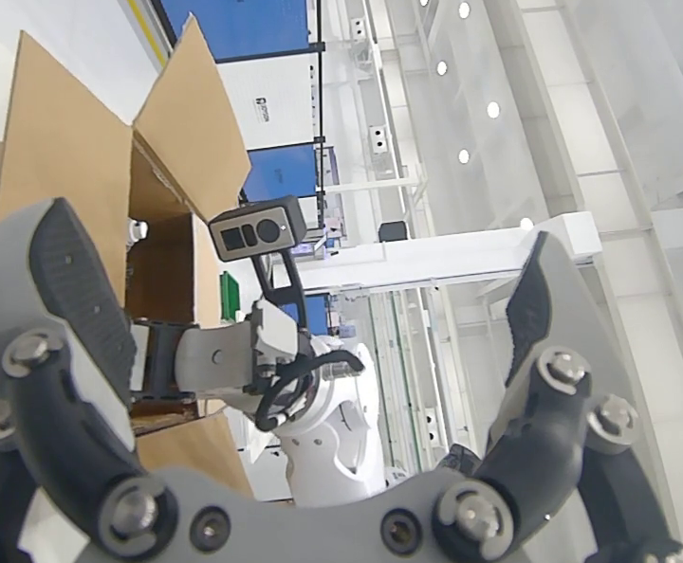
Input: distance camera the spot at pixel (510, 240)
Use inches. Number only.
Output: 208
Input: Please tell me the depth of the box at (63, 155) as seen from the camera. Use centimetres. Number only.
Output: 26
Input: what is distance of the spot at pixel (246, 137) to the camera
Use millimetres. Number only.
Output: 4052
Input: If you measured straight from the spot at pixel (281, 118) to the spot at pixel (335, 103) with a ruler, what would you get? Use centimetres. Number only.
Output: 295
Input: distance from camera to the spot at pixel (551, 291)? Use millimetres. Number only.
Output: 95
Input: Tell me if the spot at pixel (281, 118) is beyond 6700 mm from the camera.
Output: no
